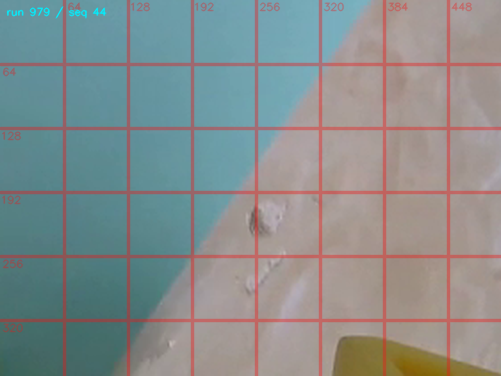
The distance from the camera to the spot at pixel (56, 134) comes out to 10.0 cm.
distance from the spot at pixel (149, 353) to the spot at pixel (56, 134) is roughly 4.0 cm
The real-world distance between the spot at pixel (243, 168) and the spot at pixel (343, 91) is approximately 3.2 cm.
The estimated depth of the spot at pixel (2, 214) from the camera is 9.5 cm.
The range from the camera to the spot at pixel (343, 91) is 14.4 cm.
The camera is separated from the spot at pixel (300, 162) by 13.7 cm.
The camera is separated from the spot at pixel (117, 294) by 10.9 cm.
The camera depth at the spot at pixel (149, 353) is 11.6 cm.
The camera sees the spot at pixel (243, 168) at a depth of 12.5 cm.
